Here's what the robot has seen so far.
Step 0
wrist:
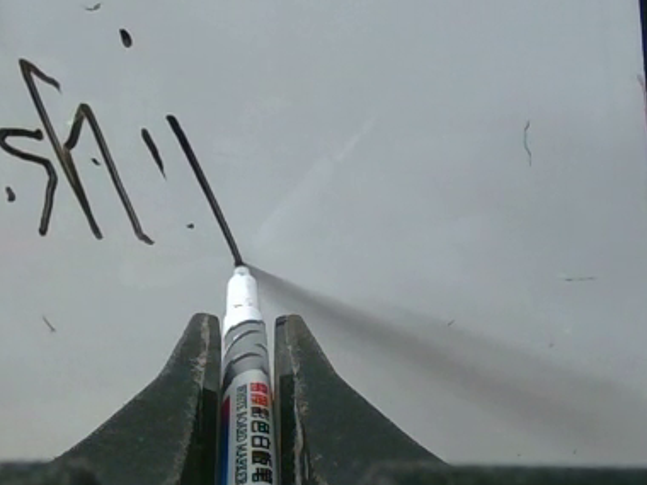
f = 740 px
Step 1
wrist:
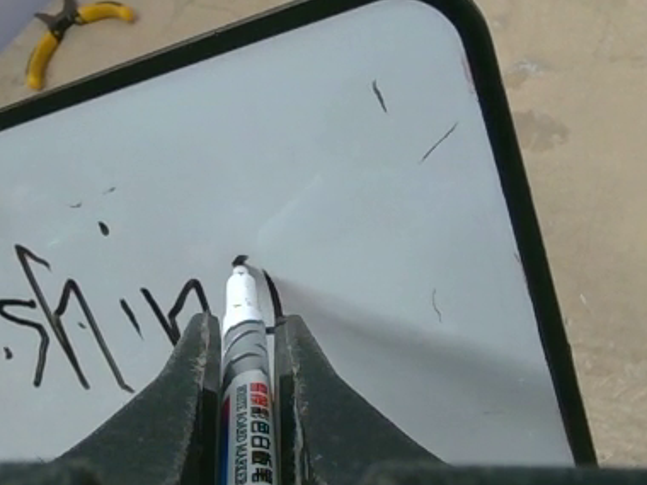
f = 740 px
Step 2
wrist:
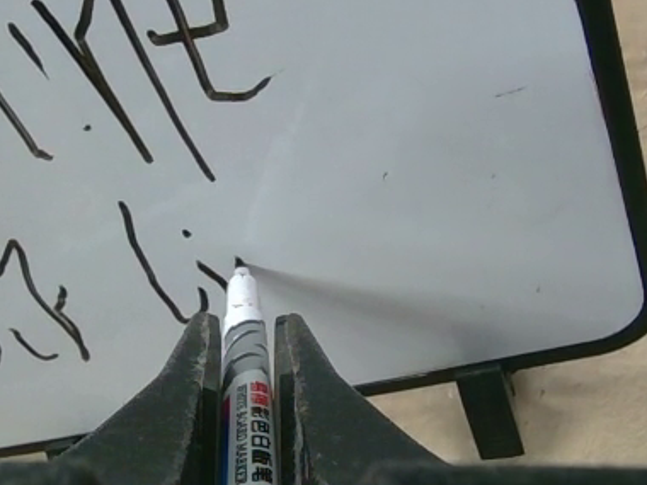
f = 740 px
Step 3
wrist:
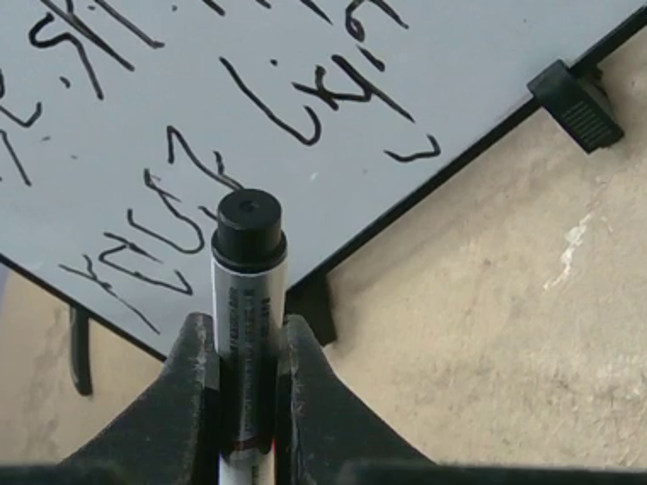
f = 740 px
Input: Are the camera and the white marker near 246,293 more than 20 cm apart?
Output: no
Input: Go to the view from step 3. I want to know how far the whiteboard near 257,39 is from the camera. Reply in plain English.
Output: The depth at the whiteboard near 257,39 is 25.4 cm.
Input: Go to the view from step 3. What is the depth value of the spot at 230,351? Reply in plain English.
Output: The depth at the spot at 230,351 is 11.2 cm.
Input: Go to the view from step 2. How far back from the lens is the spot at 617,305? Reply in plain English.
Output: From the look of it, the spot at 617,305 is 19.8 cm from the camera.
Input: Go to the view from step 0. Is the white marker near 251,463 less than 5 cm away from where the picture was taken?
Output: no
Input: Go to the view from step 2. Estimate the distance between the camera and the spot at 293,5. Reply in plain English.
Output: The spot at 293,5 sits 15.1 cm from the camera.
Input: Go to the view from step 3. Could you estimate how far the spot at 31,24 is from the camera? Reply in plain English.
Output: The spot at 31,24 is at a depth of 25.9 cm.
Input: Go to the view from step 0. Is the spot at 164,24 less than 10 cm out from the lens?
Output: no
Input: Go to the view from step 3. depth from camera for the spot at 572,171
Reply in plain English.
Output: The spot at 572,171 sits 26.6 cm from the camera.
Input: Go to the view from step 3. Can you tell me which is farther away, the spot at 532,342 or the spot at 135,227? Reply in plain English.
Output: Between the spot at 532,342 and the spot at 135,227, the more distant from the lens is the spot at 135,227.
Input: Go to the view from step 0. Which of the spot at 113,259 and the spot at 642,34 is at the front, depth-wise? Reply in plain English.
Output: Out of the spot at 113,259 and the spot at 642,34, closest to the camera is the spot at 642,34.
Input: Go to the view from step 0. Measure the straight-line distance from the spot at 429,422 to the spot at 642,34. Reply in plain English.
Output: The spot at 429,422 and the spot at 642,34 sit about 12.2 cm from each other.
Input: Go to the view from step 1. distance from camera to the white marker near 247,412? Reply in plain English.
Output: In camera coordinates, the white marker near 247,412 has a depth of 11.4 cm.
